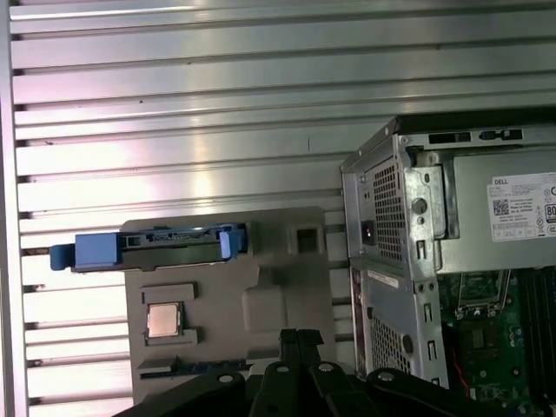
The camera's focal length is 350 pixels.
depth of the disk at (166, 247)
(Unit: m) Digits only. 0.221
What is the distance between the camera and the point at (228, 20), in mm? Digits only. 389
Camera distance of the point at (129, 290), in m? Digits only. 0.365
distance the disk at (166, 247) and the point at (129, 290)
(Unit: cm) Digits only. 17.8
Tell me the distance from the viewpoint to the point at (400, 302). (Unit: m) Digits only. 0.228
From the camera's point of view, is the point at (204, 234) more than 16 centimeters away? yes
